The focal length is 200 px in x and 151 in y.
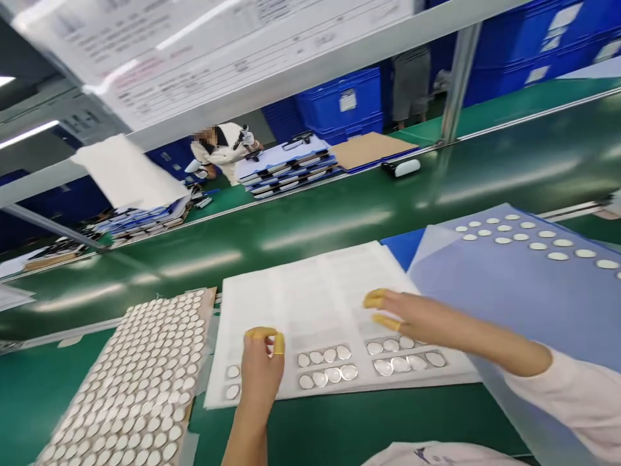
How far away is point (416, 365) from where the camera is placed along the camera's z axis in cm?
37.6

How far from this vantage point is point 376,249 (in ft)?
1.891

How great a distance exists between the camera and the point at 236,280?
0.595 meters

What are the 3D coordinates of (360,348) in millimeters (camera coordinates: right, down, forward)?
(96, 297, 409)

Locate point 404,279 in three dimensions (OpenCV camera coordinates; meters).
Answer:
(0.213, 0.142, 0.488)

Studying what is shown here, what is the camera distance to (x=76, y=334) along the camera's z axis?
664 mm

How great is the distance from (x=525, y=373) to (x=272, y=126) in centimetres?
444.1

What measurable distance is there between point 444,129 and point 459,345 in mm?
1118

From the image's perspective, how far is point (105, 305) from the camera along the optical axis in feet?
3.647

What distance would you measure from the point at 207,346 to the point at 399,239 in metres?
0.657

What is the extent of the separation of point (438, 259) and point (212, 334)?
63.1cm

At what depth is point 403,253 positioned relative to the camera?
1.857 feet

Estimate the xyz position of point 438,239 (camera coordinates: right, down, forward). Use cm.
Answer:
(32.3, 2.0, 54.8)

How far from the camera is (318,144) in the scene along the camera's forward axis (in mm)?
1020

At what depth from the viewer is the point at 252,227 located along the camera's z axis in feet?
4.650

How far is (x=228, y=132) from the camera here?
1.170 metres
